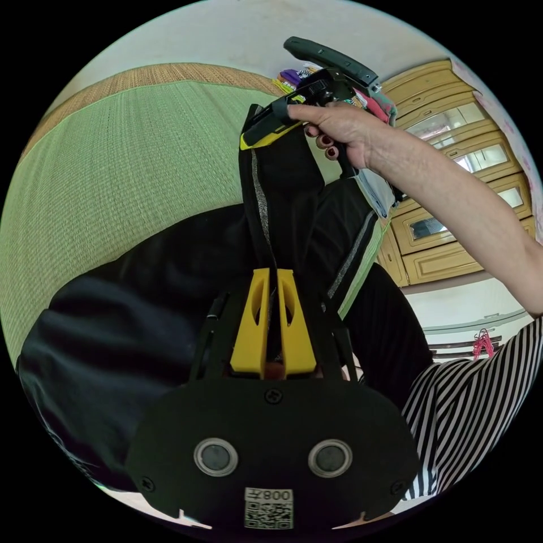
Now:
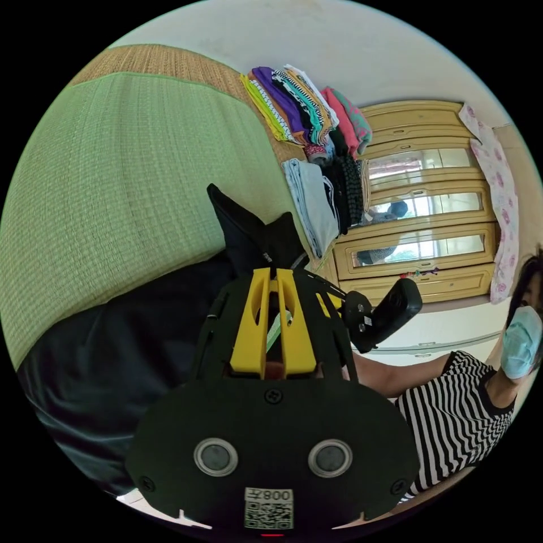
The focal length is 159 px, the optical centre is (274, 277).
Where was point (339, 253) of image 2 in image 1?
[397, 226]
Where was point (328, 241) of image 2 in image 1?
[388, 209]
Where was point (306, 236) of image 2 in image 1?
[369, 199]
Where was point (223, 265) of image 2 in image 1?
[325, 202]
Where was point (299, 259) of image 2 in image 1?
[370, 215]
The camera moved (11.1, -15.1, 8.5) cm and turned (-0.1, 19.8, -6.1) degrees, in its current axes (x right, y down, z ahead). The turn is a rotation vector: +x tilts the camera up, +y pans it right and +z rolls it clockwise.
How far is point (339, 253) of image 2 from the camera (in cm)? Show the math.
In image 1: (397, 226)
Lens distortion: too large to triangulate
Estimated depth ≈ 154.5 cm
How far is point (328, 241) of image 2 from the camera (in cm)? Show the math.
In image 1: (388, 209)
Lens distortion: too large to triangulate
Estimated depth ≈ 76.3 cm
